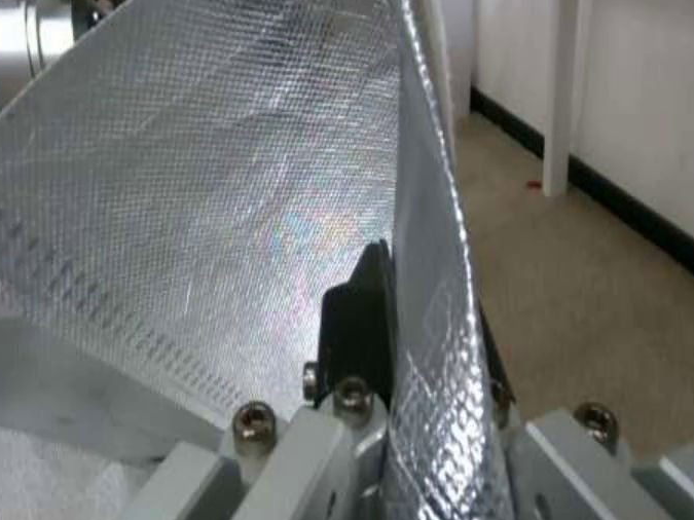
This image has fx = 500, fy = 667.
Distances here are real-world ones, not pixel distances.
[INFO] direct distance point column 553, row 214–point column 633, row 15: 0.334 m.
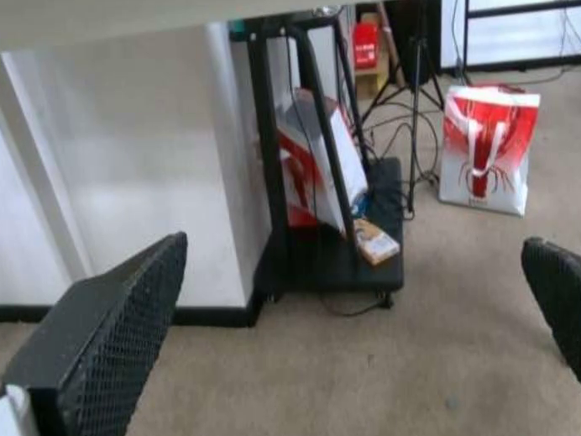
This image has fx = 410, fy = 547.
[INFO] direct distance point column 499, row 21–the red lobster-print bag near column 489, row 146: 1.652 m.
